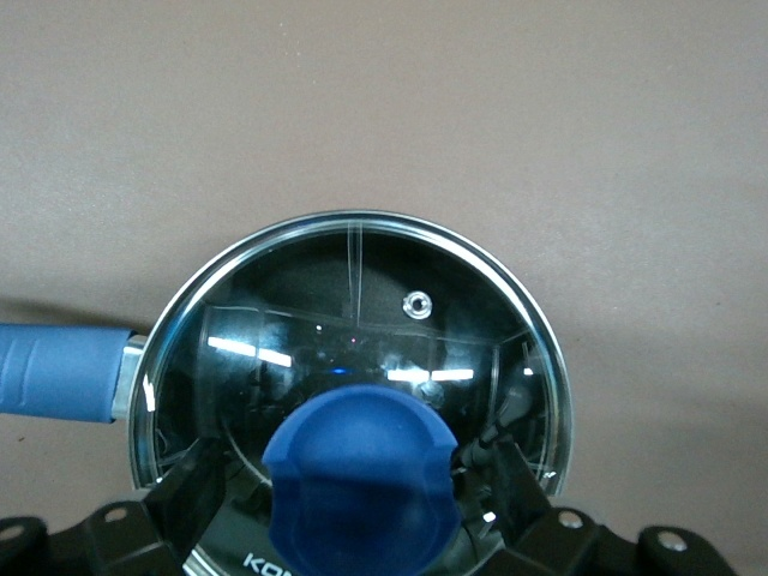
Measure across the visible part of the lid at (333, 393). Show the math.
Real span ≈ 15.9 cm
Edges: (132, 395), (567, 392)
Span in the image = √((567 − 132)² + (395 − 392)²) = 435 px
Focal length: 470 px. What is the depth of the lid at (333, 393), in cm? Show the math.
Depth = focal length × real span / span in the image = 470 × 15.9 / 435 = 17.2 cm
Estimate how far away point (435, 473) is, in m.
0.132
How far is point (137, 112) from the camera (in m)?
0.247
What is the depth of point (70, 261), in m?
0.245
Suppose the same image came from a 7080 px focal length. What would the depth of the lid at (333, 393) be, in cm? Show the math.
Depth = focal length × real span / span in the image = 7080 × 15.9 / 435 = 258.8 cm
